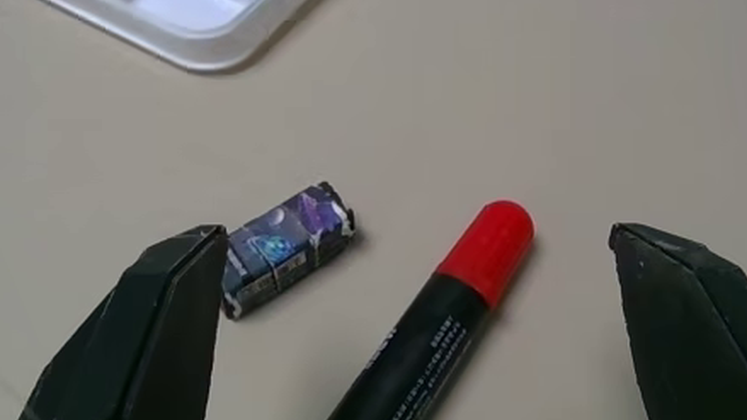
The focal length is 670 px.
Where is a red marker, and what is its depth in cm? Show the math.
Location: (412, 363)
Opposite edges: (386, 339), (446, 382)
Size in the image = sqrt((446 - 386)**2 + (382 - 339)**2) = 74 px
Actual size ~ 1.7 cm
Distance = focal length * actual size / size in the image = 670 * 1.7 / 74 = 15.4 cm
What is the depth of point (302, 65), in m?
0.22
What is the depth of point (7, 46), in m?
0.22
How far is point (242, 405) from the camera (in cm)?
16.1
